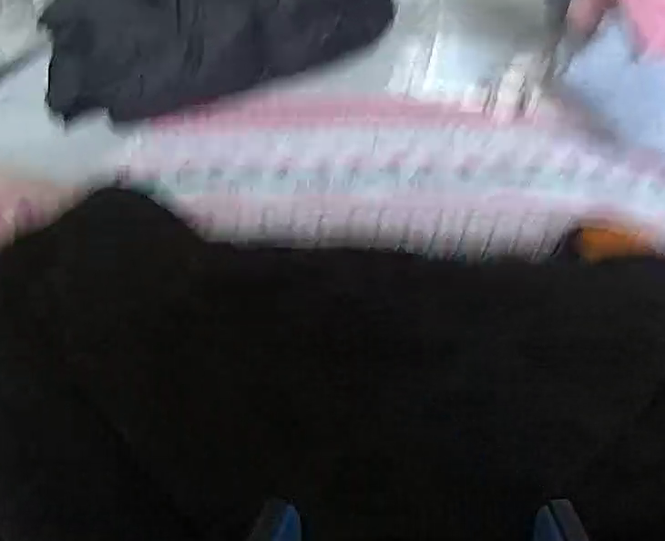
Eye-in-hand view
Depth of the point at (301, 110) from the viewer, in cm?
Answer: Depth: 51.0 centimeters.
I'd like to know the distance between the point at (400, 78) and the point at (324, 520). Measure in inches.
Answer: The distance is about 20.7 inches.
